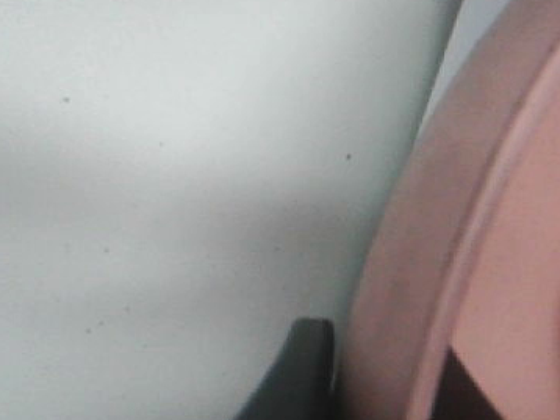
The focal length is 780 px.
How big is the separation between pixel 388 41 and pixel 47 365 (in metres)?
0.10

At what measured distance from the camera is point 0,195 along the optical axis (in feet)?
0.52

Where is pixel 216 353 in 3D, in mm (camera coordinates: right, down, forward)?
(-14, 33, 186)

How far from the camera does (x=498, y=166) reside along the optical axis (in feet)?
0.26

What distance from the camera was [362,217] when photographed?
0.641 feet

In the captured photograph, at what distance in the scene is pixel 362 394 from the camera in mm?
87

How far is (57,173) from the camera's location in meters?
0.16

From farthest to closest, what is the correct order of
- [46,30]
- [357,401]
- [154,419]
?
[154,419], [46,30], [357,401]

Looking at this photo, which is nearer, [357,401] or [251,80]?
[357,401]

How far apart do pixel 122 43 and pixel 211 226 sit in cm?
4.4

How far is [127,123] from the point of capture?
0.17m

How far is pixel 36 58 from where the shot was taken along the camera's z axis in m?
0.16

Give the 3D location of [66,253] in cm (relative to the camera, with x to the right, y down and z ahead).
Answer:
(-4.3, 0.9, 16.7)

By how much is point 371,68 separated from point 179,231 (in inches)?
2.36

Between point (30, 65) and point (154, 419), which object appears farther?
point (154, 419)

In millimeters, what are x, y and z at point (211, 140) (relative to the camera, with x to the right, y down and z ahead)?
(-15, -15, 174)

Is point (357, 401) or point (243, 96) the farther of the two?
point (243, 96)

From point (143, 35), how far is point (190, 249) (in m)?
0.05

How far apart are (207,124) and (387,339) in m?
0.10

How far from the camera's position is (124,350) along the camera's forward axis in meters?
0.18

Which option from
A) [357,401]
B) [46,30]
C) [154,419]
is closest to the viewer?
[357,401]

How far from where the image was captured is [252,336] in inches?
7.47
